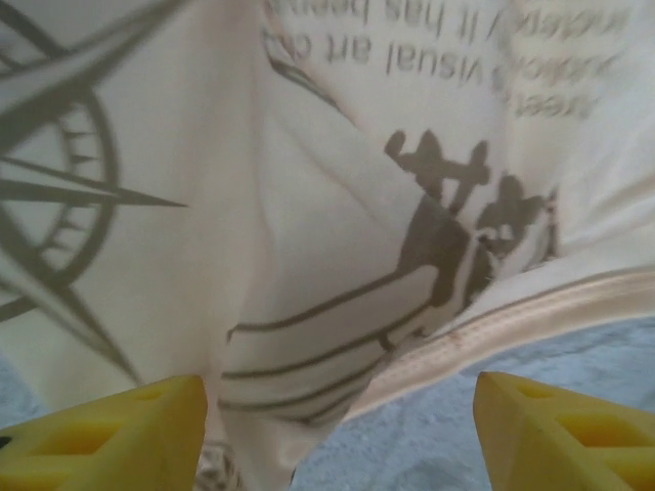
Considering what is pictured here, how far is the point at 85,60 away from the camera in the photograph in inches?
3.25

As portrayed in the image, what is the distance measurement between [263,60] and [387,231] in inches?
1.96

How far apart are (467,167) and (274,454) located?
0.10 m

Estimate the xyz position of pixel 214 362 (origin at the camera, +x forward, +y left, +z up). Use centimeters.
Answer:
(11.1, 3.3, -3.2)

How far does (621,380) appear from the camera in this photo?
0.446ft

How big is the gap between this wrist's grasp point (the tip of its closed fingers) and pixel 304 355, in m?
0.02

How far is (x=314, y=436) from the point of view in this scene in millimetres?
116

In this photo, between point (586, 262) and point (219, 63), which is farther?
point (586, 262)

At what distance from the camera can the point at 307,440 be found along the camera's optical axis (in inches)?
4.53

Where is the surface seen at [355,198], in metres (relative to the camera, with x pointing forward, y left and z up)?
(0.098, -0.006, 0.012)

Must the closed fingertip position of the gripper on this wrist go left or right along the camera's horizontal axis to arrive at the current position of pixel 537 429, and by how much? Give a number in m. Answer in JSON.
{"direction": "right", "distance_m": 0.033}

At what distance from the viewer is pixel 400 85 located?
97 millimetres

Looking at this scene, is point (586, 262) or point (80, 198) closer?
point (80, 198)

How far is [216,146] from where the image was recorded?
9.6 cm

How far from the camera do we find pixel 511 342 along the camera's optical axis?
0.414 feet

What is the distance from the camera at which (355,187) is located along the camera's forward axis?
98 millimetres

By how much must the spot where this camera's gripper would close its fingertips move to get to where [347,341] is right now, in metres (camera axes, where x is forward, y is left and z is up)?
(0.014, -0.003, 0.010)

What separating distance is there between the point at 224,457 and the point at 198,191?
0.08 metres

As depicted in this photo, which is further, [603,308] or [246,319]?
[603,308]

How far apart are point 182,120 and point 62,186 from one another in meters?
0.03

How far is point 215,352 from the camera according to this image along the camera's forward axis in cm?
11.1

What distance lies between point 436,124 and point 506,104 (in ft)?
0.07

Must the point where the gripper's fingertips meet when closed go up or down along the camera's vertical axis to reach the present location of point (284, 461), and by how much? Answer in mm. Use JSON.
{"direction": "down", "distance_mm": 27}

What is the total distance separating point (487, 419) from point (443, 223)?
4.7 centimetres

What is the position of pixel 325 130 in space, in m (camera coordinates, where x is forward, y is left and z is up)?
(0.094, 0.002, 0.027)
